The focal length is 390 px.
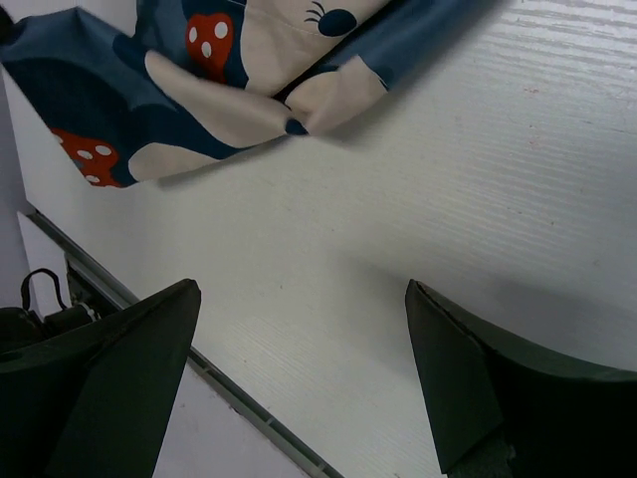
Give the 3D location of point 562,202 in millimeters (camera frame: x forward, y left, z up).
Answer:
(165, -104, 18)

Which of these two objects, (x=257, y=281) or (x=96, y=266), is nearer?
(x=257, y=281)

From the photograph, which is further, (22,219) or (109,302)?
(22,219)

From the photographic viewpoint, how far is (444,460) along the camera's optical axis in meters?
0.106

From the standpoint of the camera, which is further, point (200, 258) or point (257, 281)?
point (200, 258)

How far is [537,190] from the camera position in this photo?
6.67 inches

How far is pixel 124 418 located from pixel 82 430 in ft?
0.057

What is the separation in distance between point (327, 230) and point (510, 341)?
0.170 m

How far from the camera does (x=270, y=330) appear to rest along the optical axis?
319 millimetres

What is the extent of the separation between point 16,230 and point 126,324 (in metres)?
0.781

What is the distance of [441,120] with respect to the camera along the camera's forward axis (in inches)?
7.37

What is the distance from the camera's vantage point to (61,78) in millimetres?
228

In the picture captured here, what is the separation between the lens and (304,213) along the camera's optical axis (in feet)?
0.853

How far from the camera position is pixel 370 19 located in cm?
18.8

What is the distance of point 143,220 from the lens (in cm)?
40.6

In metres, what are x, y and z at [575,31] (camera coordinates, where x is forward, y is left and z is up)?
(0.147, -0.098, 0.081)

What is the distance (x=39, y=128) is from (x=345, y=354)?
0.535 meters
